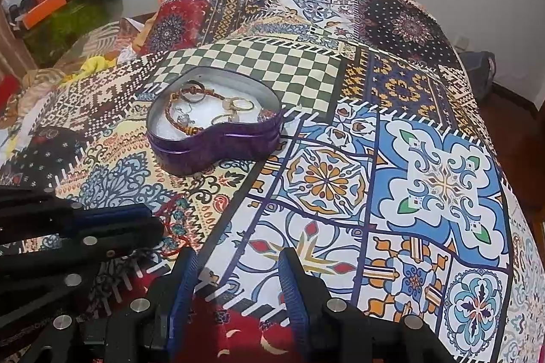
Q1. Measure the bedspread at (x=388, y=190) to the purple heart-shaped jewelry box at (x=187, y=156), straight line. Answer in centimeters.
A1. 14.4 cm.

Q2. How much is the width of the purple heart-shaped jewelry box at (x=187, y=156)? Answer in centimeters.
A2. 9.9 cm.

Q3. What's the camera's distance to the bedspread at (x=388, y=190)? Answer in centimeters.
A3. 16.5 cm.

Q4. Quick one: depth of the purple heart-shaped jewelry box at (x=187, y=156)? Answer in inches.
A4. 6.9 in.

